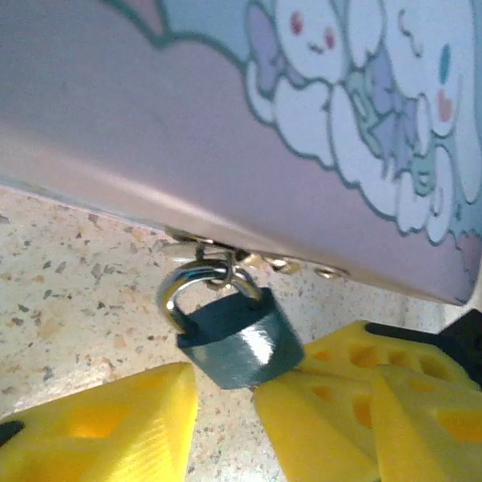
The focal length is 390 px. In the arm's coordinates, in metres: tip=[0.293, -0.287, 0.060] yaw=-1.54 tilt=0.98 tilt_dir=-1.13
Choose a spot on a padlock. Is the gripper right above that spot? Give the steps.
Padlock: at (240, 336)
Going straight down, the gripper lands at: (159, 338)
Offset right in the image ~ -0.011 m (measured in the arm's xy plane; from this camera angle, the point appears right of the landing spot)
Offset up in the image ~ 0.014 m
Image right, in the arm's axes = (cos(yaw), sin(yaw)) = (cos(-1.54), sin(-1.54)) = (0.031, -1.000)
Image up, in the arm's axes = (-sin(yaw), cos(yaw)) = (1.000, 0.031)
Move = offset right * image right + offset up * image up = -0.011 * (0.031, -1.000) + 0.014 * (1.000, 0.031) = (0.014, 0.011) m
Target = tip + move = (0.293, -0.287) + (0.014, 0.011) = (0.307, -0.276) m
Distance to move = sqrt(0.014**2 + 0.011**2) = 0.018 m
Lined up (within 0.02 m)? 0.018 < 0.02, so yes
